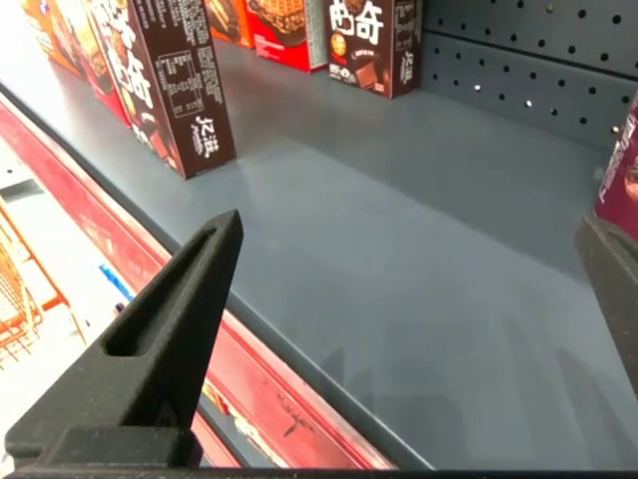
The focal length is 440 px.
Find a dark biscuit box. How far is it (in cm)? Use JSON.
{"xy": [372, 25], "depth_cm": 41.8}
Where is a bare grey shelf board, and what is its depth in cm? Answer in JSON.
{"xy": [411, 200], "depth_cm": 32.3}
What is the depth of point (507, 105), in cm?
40.9
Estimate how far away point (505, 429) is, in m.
0.197
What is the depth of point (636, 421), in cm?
20.2
